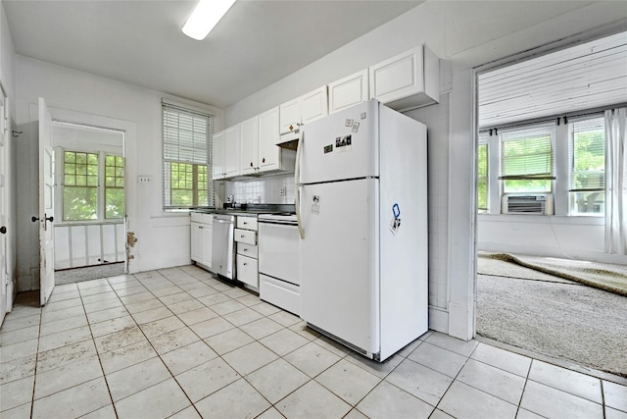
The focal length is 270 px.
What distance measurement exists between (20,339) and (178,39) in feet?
9.69

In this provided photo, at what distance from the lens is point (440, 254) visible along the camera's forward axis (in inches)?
85.0

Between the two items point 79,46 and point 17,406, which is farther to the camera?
point 79,46

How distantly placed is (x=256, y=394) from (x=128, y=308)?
1.89 metres

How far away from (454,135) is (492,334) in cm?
156

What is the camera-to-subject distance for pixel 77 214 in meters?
4.63

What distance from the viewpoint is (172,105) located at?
166 inches

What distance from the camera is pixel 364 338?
1691 millimetres

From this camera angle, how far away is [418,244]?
2.04 meters

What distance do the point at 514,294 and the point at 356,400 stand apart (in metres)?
2.51

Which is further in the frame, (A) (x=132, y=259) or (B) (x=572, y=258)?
(B) (x=572, y=258)

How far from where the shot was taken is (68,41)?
2.82 m

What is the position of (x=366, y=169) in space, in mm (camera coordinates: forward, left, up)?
(1668, -334, 251)

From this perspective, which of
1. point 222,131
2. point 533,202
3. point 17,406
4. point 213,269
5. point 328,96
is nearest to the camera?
point 17,406

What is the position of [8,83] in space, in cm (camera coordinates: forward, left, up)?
(266, 304, 125)

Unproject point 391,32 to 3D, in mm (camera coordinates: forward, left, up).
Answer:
(2457, -717, 1623)

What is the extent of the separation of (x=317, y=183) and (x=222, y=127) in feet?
11.5

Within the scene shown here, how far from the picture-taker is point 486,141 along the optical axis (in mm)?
5562

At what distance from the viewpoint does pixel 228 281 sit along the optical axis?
3418 millimetres

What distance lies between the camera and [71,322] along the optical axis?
2289mm

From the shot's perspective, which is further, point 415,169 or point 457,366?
point 415,169

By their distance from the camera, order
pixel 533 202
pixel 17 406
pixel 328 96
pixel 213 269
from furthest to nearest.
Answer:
pixel 533 202
pixel 213 269
pixel 328 96
pixel 17 406

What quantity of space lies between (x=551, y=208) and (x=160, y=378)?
20.4 ft
